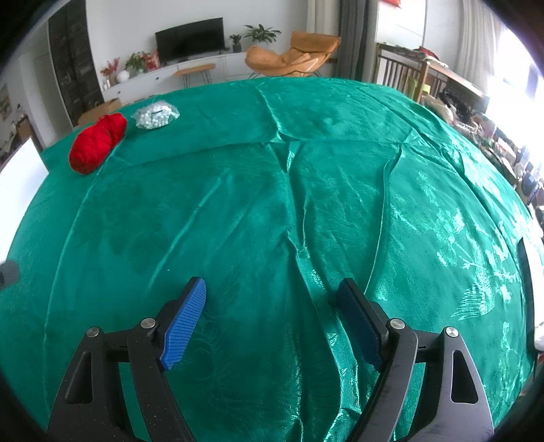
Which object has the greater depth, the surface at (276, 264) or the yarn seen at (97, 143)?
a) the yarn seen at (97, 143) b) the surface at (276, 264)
a
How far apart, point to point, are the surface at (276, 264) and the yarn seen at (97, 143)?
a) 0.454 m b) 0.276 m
b
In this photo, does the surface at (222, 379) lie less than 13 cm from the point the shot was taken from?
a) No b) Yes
b
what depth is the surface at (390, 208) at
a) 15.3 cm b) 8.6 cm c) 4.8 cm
a
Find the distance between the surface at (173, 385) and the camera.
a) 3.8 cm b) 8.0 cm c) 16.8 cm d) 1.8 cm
b
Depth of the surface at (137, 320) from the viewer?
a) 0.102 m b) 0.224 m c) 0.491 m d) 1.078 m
a
